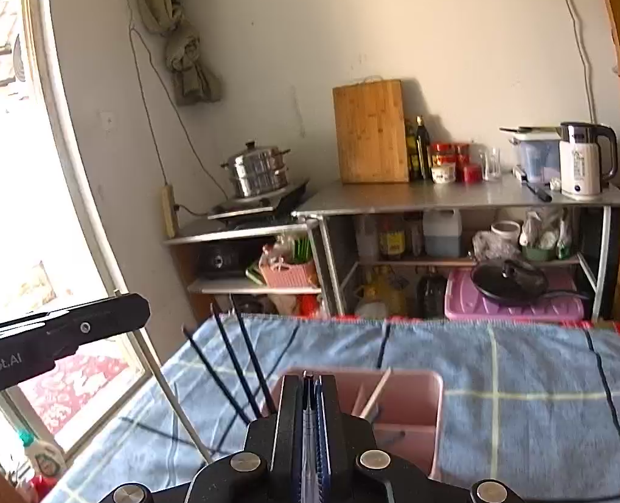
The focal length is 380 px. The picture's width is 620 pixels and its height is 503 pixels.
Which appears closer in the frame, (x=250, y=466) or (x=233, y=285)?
(x=250, y=466)

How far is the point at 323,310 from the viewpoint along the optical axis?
5.381 feet

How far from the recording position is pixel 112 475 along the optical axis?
1.276 ft

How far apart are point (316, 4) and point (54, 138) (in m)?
1.238

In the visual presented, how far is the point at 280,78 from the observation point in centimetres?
163.0

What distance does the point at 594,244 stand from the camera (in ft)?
3.736

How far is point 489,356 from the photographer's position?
0.473m

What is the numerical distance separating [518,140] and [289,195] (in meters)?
0.916

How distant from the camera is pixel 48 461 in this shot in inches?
37.36

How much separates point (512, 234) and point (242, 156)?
1.141 m

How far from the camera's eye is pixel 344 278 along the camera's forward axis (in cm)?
151.8

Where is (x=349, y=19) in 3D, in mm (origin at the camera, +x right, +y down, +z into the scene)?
(174, -1026, 1413)

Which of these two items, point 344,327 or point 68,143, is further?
point 68,143

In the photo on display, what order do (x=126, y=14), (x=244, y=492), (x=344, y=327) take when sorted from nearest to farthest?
(x=244, y=492) → (x=344, y=327) → (x=126, y=14)

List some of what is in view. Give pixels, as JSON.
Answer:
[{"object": "thin metal chopstick", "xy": [308, 451]}, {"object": "pink utensil basket", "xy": [407, 420]}]

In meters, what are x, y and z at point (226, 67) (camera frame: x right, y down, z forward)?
(-0.407, -0.931, 1.686)

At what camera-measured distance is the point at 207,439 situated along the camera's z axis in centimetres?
43.7

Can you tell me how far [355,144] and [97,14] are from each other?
1.297 m
